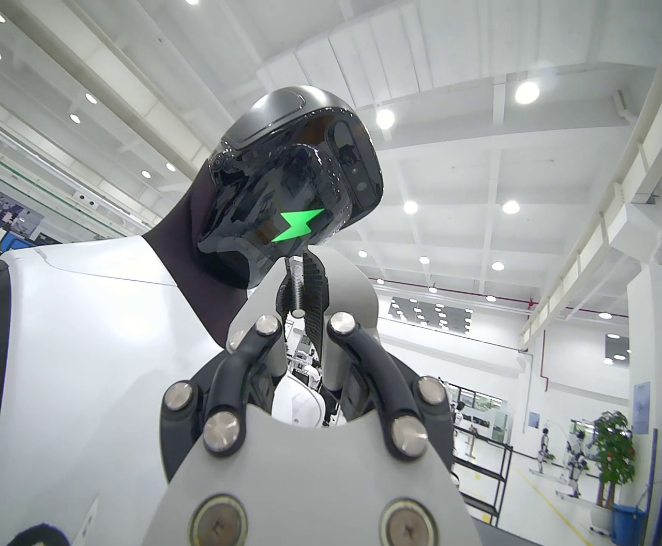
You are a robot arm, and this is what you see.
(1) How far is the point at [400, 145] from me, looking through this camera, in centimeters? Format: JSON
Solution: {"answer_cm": 462.2}
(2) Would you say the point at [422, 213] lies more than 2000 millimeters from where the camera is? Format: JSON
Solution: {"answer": true}
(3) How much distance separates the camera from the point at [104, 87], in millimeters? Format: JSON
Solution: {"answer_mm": 4433}
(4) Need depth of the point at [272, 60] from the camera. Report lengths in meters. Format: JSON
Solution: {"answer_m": 4.195}
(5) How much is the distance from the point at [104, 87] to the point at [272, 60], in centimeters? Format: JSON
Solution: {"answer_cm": 325.9}
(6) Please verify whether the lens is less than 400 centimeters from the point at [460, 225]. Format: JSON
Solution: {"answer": false}
